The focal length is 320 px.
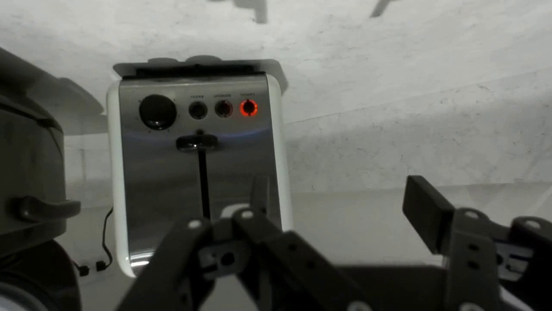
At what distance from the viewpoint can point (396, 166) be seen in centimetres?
56.0

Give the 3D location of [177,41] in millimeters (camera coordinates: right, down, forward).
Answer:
(-82, -93, 257)

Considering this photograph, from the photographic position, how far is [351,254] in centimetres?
59.4

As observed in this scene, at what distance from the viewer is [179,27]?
0.234m

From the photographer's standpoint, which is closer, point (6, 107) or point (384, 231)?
point (6, 107)

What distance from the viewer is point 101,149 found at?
2.476 ft

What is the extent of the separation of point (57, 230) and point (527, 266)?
1.261ft

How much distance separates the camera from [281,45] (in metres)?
0.280

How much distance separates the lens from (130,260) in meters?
0.260

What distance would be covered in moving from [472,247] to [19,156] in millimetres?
324

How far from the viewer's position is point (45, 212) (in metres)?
0.266

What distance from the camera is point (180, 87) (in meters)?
0.287

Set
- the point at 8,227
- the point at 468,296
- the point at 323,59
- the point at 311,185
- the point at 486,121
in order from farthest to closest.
the point at 311,185 > the point at 486,121 > the point at 323,59 > the point at 8,227 > the point at 468,296

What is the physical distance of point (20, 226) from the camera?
253 mm

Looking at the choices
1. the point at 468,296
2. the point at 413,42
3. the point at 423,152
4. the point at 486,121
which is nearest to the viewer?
the point at 468,296

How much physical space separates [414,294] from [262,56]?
0.260 meters

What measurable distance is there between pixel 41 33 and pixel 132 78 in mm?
75

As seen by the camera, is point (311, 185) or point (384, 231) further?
point (311, 185)

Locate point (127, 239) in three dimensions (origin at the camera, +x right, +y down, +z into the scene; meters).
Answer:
(-0.125, 0.069, 0.262)

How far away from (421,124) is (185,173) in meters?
0.421

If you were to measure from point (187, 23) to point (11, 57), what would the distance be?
0.518ft

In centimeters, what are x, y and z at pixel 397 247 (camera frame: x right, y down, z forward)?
(20.8, 15.9, 55.3)
